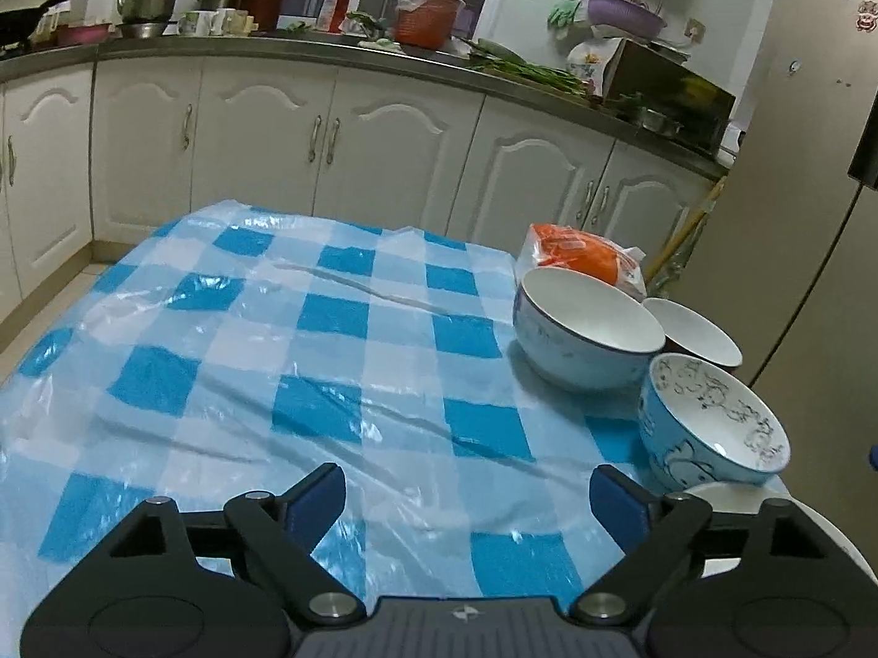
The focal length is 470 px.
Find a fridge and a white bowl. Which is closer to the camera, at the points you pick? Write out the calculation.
Fridge: pixel (843, 243), depth ≈ 56.9 cm
White bowl: pixel (565, 304), depth ≈ 38.2 cm
Compare the depths: 38.2 < 56.9
Answer: white bowl
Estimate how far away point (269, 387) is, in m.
0.248
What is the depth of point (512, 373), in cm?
33.4
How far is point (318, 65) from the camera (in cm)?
91.0
